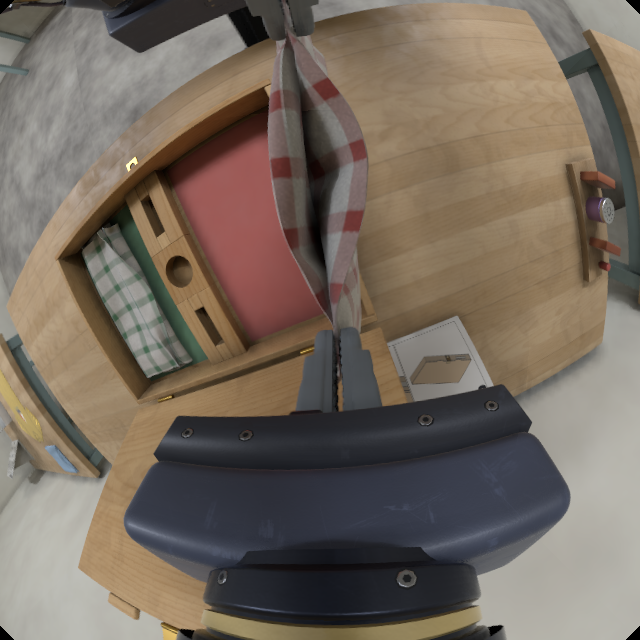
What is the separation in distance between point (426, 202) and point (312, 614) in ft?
1.25

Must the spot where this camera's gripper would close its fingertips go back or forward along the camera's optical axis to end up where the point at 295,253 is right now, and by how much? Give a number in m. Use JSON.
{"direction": "back", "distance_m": 0.026}

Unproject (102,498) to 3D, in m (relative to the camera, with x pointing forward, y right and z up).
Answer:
(0.237, -0.322, -0.264)

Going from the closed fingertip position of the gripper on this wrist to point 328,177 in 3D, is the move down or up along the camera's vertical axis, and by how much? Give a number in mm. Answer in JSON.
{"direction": "up", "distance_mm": 99}

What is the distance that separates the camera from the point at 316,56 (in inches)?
5.57

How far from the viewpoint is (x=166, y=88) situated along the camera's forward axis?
808 mm

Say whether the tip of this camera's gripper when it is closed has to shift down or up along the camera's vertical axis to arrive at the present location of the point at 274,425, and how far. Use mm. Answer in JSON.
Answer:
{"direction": "down", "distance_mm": 17}

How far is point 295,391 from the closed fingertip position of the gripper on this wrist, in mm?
143

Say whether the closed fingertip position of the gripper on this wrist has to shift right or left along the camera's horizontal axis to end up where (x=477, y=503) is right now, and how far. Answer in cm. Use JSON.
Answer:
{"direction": "right", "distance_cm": 2.0}

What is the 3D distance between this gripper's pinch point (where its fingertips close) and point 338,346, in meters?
0.01

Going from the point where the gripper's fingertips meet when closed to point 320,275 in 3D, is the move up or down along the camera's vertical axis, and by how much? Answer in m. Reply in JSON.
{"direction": "up", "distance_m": 0.039}

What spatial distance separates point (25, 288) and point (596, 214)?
1.24 m

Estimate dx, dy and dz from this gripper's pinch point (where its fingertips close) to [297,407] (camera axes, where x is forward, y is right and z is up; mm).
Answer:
(-65, -20, -19)

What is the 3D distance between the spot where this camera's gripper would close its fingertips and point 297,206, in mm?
83

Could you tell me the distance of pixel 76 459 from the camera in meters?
0.69

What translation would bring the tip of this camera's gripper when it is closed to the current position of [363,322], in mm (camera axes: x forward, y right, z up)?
(156, 41, 11)

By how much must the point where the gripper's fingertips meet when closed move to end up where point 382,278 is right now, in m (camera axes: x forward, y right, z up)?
(0.194, 0.074, 0.071)

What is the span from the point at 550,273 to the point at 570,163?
0.20 meters

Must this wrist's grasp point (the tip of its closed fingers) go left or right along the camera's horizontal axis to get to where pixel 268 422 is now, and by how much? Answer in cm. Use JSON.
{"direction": "left", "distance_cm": 2.7}

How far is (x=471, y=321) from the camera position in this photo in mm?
375
